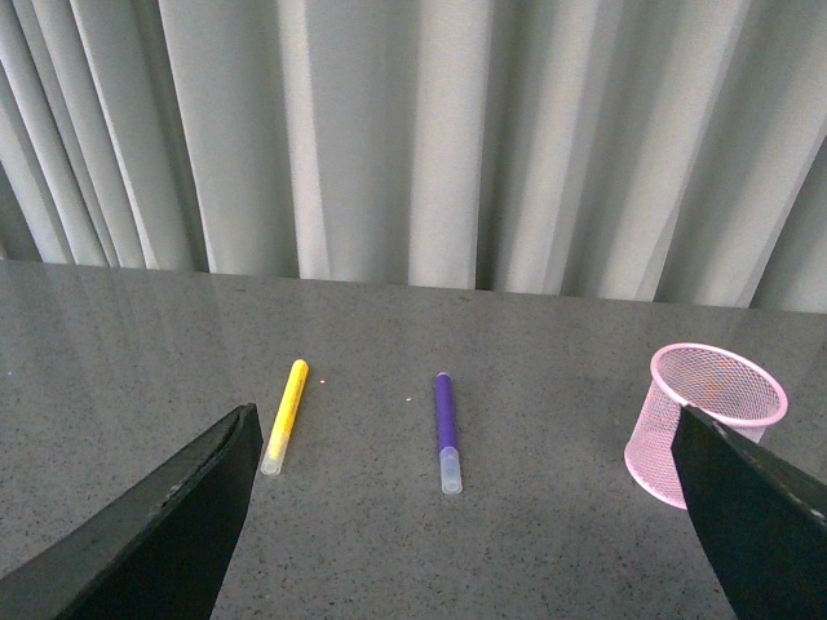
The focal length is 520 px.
**Question:** Give the horizontal offset in the image from the fingertips to the yellow marker. Use meters.
**Answer:** left 0.115 m

**Question:** Determine the axial distance between the fingertips and the yellow marker. Use meters.
**Answer:** about 0.263 m

**Question:** Say whether the purple pen is less than 0.57 m from the pincer tips.
**Answer:** yes

